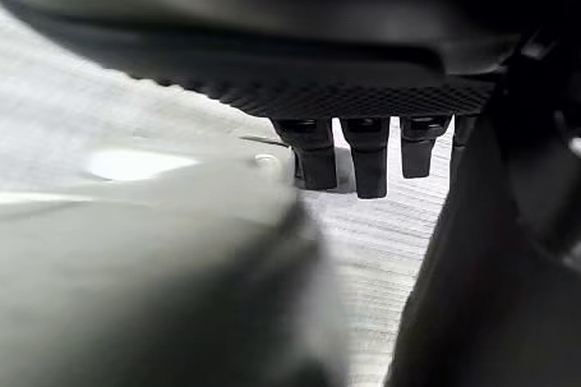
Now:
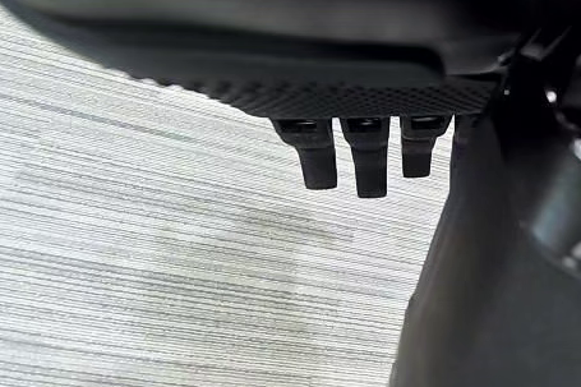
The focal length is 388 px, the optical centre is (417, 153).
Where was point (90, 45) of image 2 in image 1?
on the gripper
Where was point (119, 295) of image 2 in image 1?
hidden
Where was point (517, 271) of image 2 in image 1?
on the gripper
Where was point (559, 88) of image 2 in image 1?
on the gripper
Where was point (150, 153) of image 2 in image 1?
out of view
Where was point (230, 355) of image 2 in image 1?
hidden
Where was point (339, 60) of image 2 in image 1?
on the gripper
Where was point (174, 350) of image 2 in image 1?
hidden
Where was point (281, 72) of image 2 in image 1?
on the gripper
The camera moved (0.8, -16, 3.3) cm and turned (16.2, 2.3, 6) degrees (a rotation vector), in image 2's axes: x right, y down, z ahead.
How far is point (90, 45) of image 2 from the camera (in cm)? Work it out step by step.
Match in image 1: it moves with the camera, so can't triangulate
Depth ≈ 6.3 cm
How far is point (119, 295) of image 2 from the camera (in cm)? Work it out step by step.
Match in image 1: hidden, so can't triangulate
Depth ≈ 46.8 cm
